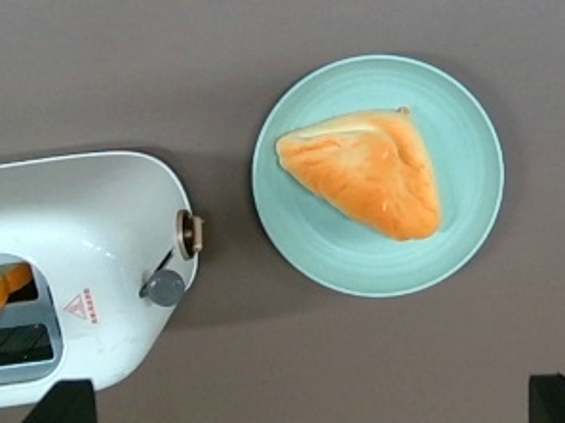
in the photo, does the toaster button have to go down or up to get to the green plate at pixel (472, 178)? Return JSON.
Answer:
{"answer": "up"}
The green plate at pixel (472, 178): which way does the toaster button have to move to get there, right or left? Return JSON.
Answer:
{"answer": "right"}
Given a maximum jaw aperture of 90 millimeters, is the green plate at pixel (472, 178) too wide to be grasped between the jaws? Return JSON.
Answer:
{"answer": true}
